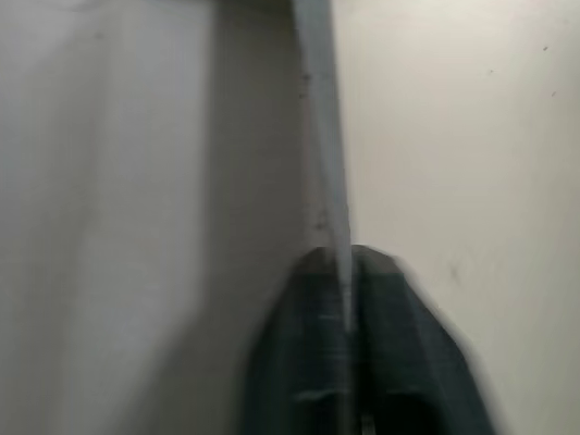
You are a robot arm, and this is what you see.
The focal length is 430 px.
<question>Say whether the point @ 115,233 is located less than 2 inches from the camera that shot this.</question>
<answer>No</answer>
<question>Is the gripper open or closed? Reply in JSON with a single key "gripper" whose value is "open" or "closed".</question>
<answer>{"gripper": "closed"}</answer>
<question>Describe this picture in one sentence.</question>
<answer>A blurry close-up shows dark gripper fingers at the bottom, a thin pale grey strip or edge running down the middle, and plain off-white surfaces on both sides, the right one with a few dark specks.</answer>
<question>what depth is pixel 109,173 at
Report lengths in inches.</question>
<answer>4.2 inches</answer>
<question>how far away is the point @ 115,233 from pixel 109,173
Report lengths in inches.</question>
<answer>0.7 inches</answer>
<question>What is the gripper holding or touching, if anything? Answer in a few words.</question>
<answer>Apparently a thin pale grey edge</answer>
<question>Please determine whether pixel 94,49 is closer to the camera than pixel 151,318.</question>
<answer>No</answer>
